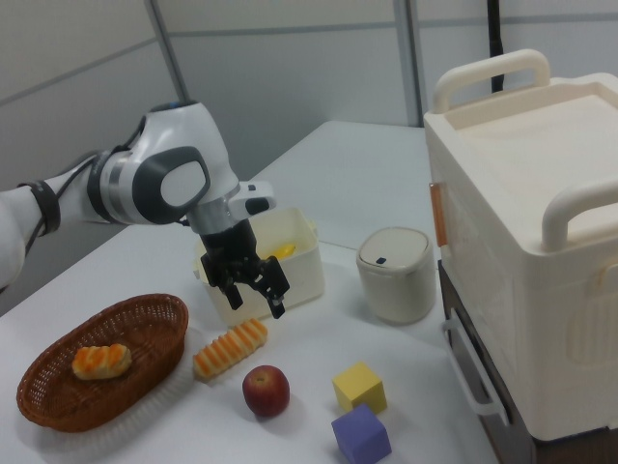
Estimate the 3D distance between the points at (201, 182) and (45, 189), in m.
0.186
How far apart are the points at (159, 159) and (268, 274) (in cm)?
23.1
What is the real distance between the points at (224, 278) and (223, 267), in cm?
1.9
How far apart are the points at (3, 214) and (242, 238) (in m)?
0.340
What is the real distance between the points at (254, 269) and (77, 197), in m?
0.259
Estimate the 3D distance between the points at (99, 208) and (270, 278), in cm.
25.1
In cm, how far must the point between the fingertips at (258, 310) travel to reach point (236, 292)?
5.0
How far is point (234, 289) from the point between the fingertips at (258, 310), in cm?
5.4
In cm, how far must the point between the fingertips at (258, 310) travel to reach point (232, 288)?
5.6
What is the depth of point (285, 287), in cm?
86.2
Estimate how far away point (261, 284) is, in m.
0.867
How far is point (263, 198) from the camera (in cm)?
81.3
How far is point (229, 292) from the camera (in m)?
0.934
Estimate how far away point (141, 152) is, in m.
0.713
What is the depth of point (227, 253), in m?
0.834
